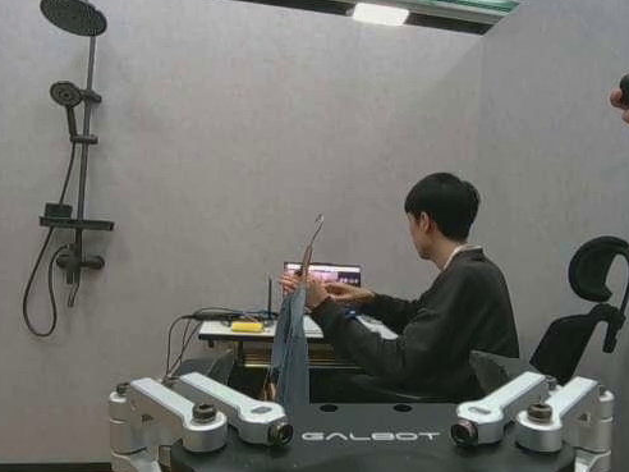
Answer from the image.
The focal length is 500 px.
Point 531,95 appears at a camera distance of 2.02 metres.
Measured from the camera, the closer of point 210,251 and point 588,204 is point 588,204.
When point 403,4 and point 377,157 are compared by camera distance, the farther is point 403,4.
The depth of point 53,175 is 2.19 metres.
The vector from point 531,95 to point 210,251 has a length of 1.52 metres.
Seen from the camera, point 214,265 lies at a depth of 2.28 metres.
